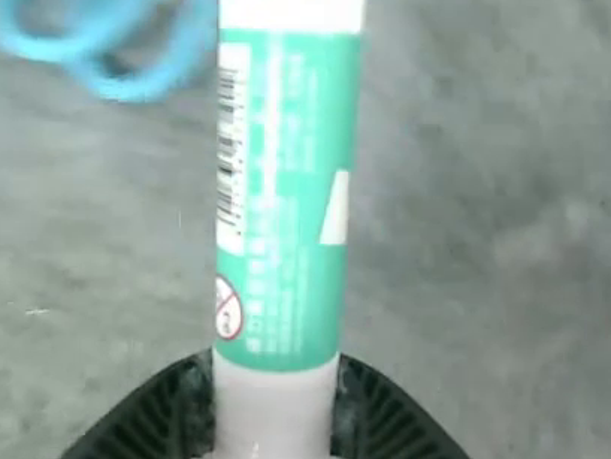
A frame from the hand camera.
Find the depth of the surface at (217, 405). Roughly is fine. -> 12 centimetres
From this vantage point, how far off is the glue stick at (280, 195)? Roughly is fine. -> 10 centimetres
whats closer to the camera the surface at (289, 71) or the surface at (522, 84) -> the surface at (289, 71)
What is the true 3D distance from the glue stick at (280, 195) to the surface at (522, 84)? Roughly is fine. -> 12 centimetres
Measure the surface at (88, 180) to the surface at (217, 405), straight line. Roughly is fine. -> 10 centimetres
